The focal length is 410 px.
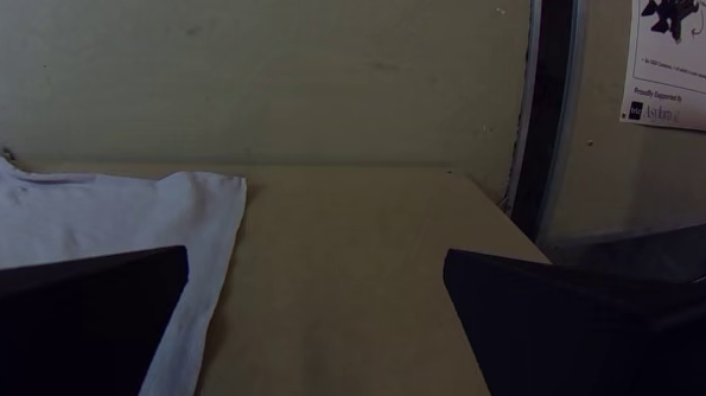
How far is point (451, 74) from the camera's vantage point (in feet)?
1.822

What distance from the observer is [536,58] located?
0.558m

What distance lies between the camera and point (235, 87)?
521 millimetres

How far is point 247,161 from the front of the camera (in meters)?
0.565

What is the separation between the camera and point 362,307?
11.89 inches

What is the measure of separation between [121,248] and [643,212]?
3.042 feet

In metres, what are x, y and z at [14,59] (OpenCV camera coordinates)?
(-0.524, -0.202, 0.445)

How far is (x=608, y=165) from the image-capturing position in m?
0.651

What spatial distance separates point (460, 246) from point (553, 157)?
349 millimetres

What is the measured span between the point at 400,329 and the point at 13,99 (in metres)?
0.646

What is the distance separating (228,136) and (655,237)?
1009 millimetres

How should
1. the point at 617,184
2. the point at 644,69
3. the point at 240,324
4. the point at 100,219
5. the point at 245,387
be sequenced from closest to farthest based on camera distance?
the point at 245,387, the point at 240,324, the point at 100,219, the point at 644,69, the point at 617,184

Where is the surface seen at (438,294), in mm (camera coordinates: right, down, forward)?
(70, 79, 321)

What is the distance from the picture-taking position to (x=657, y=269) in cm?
91.8

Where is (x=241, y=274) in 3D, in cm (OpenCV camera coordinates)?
(-9.1, 6.5, 32.5)

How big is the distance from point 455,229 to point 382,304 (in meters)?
0.152

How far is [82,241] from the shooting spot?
0.328 m

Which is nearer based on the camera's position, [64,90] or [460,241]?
[460,241]

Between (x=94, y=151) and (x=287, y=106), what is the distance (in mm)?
307

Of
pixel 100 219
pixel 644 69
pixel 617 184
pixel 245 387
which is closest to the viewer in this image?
pixel 245 387

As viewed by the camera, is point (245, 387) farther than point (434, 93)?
No

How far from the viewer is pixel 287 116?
54.8 centimetres

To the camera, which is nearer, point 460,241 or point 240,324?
point 240,324
